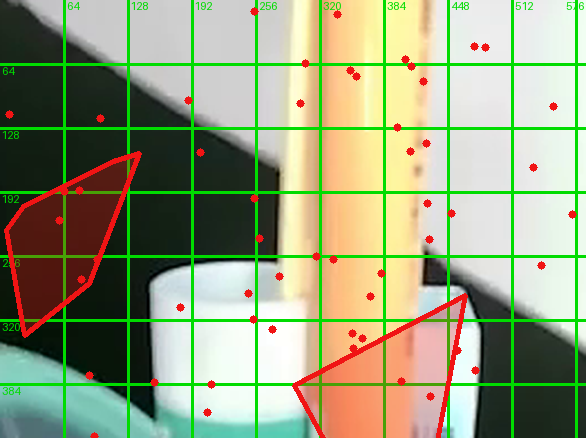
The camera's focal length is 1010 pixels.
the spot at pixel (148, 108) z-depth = 0.72 meters
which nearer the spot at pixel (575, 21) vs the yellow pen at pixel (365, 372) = The yellow pen at pixel (365, 372)
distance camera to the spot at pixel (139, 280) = 0.59 meters
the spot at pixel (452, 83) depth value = 0.54 meters
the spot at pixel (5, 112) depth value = 0.70 meters
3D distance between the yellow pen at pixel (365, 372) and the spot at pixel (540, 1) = 0.40 meters
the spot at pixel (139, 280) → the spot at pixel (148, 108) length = 0.17 meters
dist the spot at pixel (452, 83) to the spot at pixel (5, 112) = 0.32 meters
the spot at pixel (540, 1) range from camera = 0.48 meters
